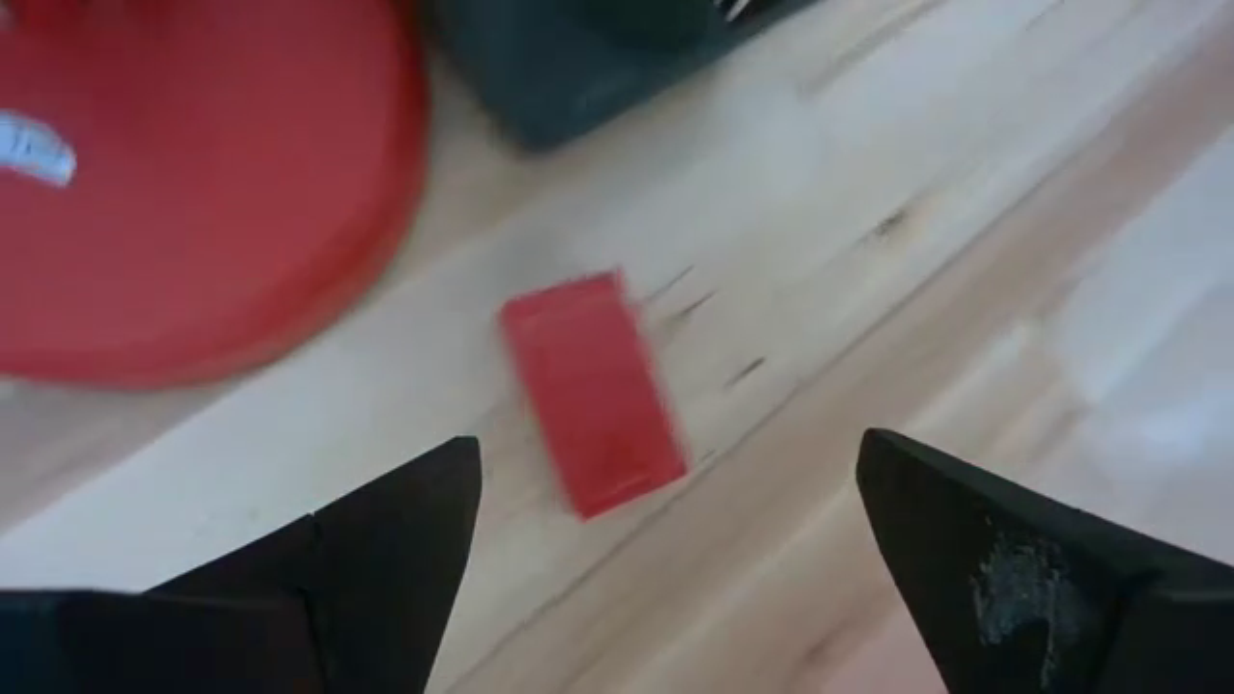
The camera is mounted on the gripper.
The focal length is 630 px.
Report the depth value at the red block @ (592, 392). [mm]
170 millimeters.
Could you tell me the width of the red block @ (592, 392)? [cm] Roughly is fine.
About 4 centimeters, judging by the image.
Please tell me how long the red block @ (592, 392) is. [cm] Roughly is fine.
It's about 6 centimeters long.
